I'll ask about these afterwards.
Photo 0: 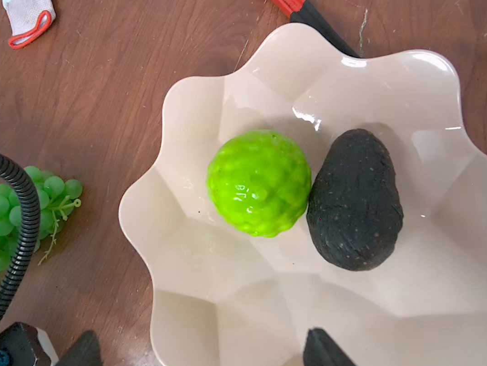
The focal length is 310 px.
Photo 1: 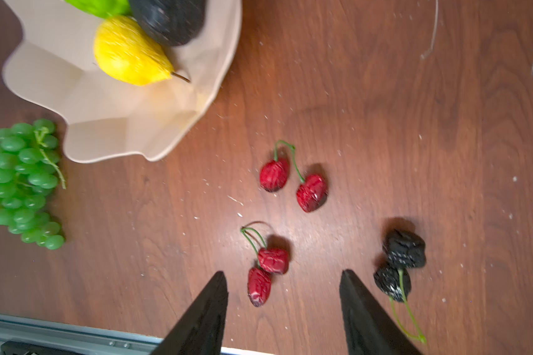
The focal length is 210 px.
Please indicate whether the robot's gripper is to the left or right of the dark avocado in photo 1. right
